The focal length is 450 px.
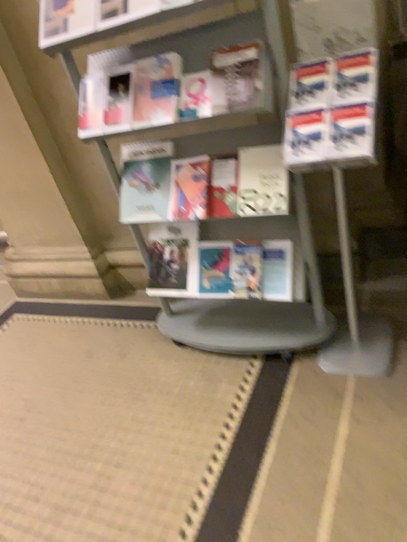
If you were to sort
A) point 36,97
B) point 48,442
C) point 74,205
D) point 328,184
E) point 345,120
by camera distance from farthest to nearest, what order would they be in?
point 74,205, point 36,97, point 48,442, point 328,184, point 345,120

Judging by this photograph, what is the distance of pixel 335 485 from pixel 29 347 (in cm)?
163

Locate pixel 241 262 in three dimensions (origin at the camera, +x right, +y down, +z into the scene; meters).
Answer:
(0.14, -0.01, 1.62)

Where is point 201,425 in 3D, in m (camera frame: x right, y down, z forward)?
(0.00, 0.55, 1.55)

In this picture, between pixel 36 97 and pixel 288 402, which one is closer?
pixel 288 402

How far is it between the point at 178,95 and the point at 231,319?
3.13 feet

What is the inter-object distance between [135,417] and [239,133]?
1091 mm

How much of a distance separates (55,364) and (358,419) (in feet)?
4.45

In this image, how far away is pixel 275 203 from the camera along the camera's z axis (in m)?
1.35

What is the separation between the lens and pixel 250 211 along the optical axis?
54.3 inches

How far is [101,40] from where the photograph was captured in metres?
1.25

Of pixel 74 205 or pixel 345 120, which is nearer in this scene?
pixel 345 120

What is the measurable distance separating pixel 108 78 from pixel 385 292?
1352 mm

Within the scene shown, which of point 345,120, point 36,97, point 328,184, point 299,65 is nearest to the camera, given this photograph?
point 345,120

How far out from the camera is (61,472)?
5.07 ft

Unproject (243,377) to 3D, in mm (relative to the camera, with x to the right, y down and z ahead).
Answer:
(156, 421, 1688)

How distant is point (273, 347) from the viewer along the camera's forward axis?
1.68m

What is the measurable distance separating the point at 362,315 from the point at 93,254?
1.37 meters

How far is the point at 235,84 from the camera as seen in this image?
4.00 feet

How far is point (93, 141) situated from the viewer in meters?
1.97

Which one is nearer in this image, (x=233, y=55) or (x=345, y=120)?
(x=345, y=120)

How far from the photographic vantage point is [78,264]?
2.39 metres

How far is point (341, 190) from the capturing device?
1.27 metres
